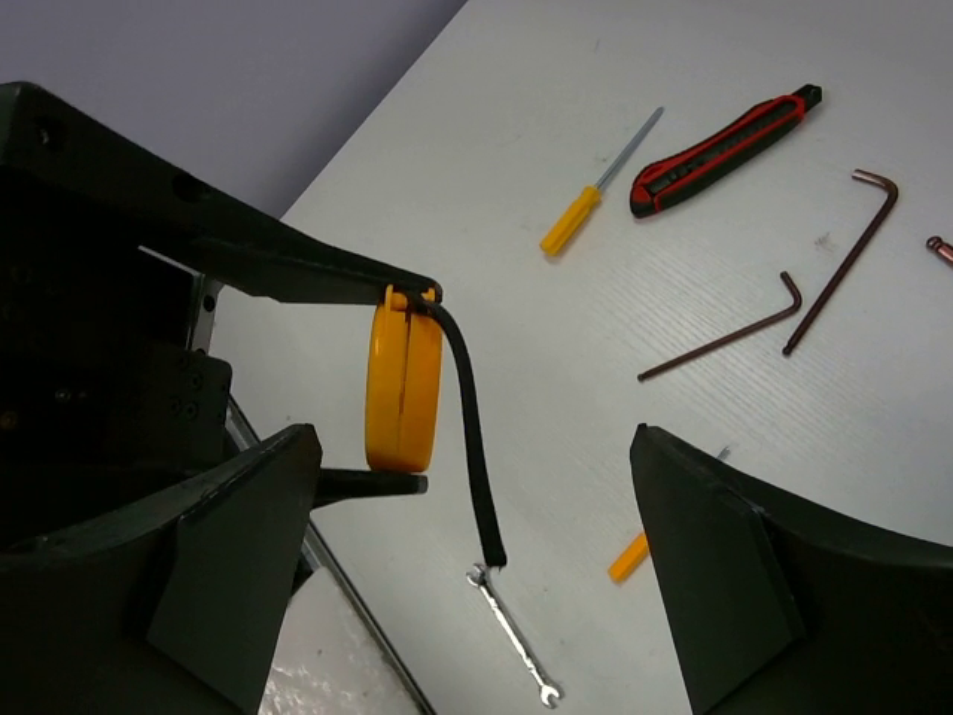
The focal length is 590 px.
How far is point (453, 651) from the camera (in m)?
0.432
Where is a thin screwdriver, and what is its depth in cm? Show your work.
Position in the image: (577, 212)
Edges: (545, 252), (662, 107)
Apparent size = sqrt((662 - 545)**2 + (252 - 107)**2) = 186 px
Real size ~ 16.5 cm
Distance = focal length * real size / apparent size = 590 * 16.5 / 186 = 52.3 cm
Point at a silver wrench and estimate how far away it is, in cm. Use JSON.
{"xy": [484, 589], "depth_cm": 43.5}
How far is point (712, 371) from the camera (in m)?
0.418
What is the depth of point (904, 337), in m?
0.373
